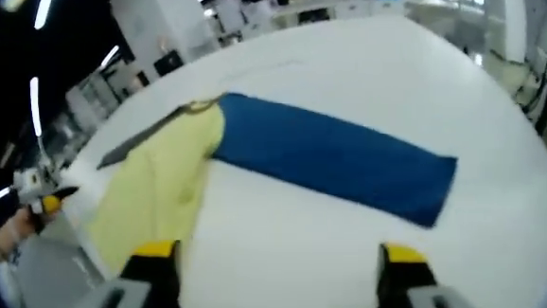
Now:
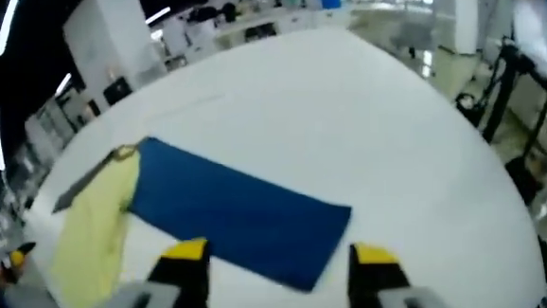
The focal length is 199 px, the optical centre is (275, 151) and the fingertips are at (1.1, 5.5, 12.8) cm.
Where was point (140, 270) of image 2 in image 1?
[229, 214]
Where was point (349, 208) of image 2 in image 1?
[455, 160]
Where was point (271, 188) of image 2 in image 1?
[376, 135]
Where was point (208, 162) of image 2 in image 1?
[306, 112]
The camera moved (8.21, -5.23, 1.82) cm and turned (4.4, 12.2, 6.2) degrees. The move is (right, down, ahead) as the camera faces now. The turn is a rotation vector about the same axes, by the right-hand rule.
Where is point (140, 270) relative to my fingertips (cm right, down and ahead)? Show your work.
In image 1: (229, 214)
Lens distortion: too large to triangulate
Depth by eye ~ 17.0 cm
Right of the camera ~ -16.7 cm
Down from the camera ~ 14.7 cm
Offset = (right, down, depth) - fingertips = (-16.7, 14.7, 17.0) - (1.1, 5.5, 12.8) = (-17.8, 9.2, 4.2) cm
Is that point where the fingertips would close? no
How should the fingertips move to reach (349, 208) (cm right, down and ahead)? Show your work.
In image 1: (455, 160)
Lens distortion: too large to triangulate
Depth by eye ~ 17.7 cm
Right of the camera ~ 7.1 cm
Down from the camera ~ 5.6 cm
Offset = (right, down, depth) - fingertips = (7.1, 5.6, 17.7) - (1.1, 5.5, 12.8) = (6.0, 0.1, 4.9) cm
Is that point where the fingertips would close? no
